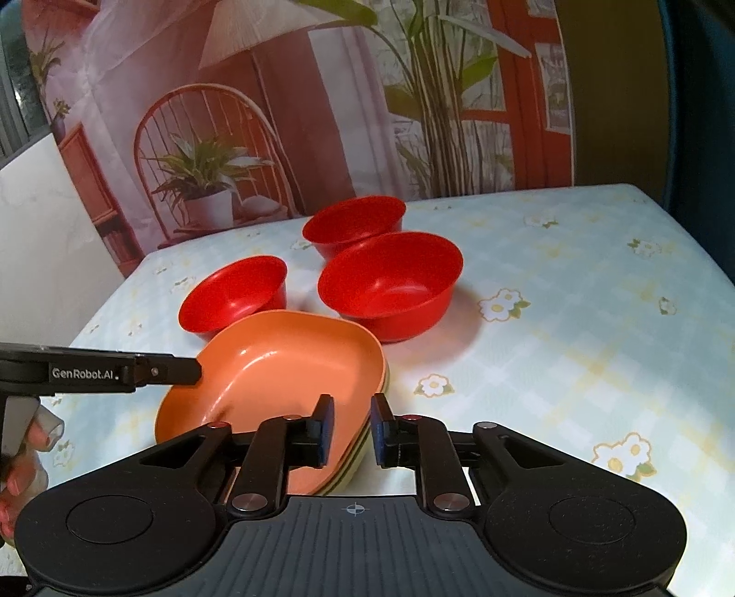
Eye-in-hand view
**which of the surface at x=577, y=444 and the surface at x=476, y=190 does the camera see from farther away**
the surface at x=476, y=190

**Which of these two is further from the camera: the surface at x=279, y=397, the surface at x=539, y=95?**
the surface at x=539, y=95

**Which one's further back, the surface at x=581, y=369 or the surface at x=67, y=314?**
the surface at x=67, y=314

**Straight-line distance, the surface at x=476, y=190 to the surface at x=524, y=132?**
5.3 in

